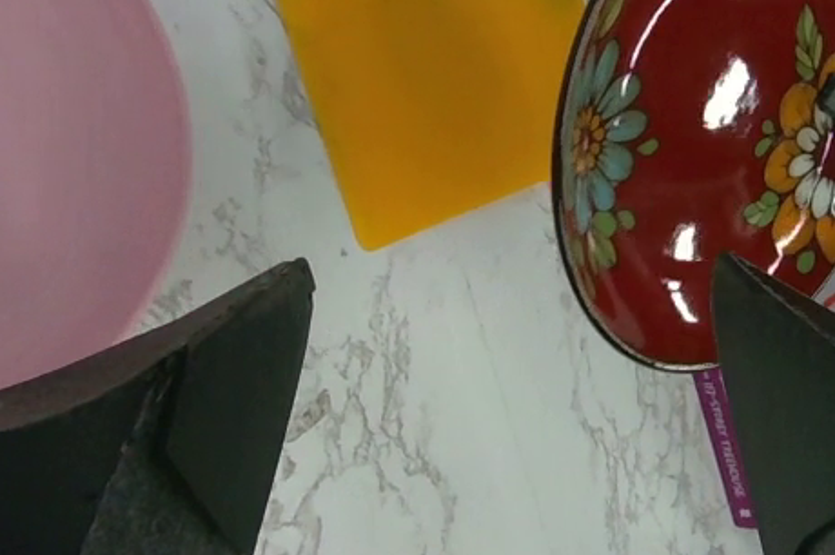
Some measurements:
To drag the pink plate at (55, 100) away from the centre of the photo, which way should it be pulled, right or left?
left
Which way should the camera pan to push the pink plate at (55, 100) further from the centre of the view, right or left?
right
